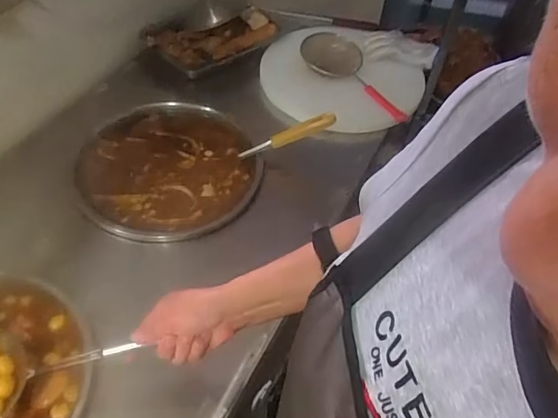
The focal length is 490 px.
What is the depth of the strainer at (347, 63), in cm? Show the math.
Opposite edges: (299, 48), (409, 116)
Physical size ≈ 28.4 cm
Size in pixels = √((409 − 299)² + (116 − 48)²) = 129 px
Distance from the camera = focal length × physical size / size in pixels = 490 × 28.4 / 129 = 107.9 cm
